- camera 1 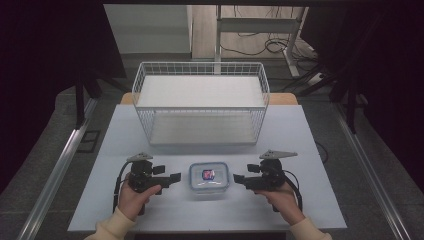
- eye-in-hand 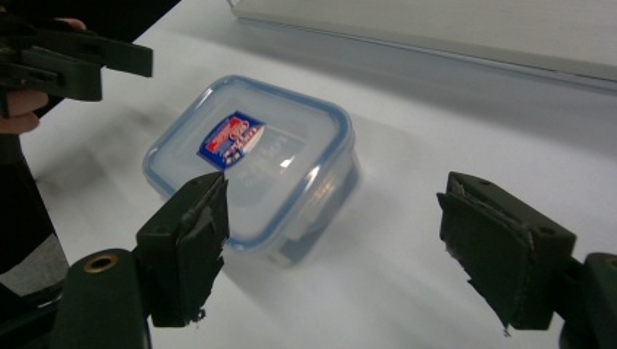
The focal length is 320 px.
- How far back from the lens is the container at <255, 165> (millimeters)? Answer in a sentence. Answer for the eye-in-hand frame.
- The container at <255, 165> has a depth from the camera of 165 mm.
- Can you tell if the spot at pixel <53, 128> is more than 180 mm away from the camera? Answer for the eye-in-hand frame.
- yep
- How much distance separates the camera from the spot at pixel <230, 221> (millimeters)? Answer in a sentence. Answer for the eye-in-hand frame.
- From where the picture was taken, the spot at pixel <230, 221> is about 154 mm away.
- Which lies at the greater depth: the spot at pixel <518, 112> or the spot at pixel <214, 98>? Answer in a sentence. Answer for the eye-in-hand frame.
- Of the spot at pixel <518, 112> and the spot at pixel <214, 98>, the one with the larger depth is the spot at pixel <214, 98>.
